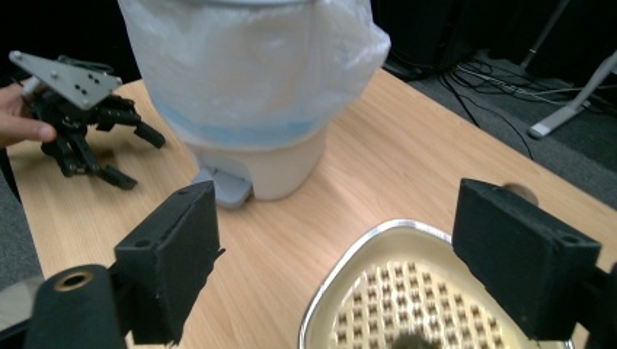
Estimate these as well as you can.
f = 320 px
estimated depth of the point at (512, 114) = 168 centimeters
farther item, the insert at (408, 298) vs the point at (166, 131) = the point at (166, 131)
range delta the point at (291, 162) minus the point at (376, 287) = 13 centimeters
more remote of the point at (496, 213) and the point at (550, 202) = the point at (550, 202)
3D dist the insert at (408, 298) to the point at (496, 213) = 17 centimeters
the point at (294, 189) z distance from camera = 41 centimeters
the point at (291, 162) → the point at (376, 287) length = 17 centimeters
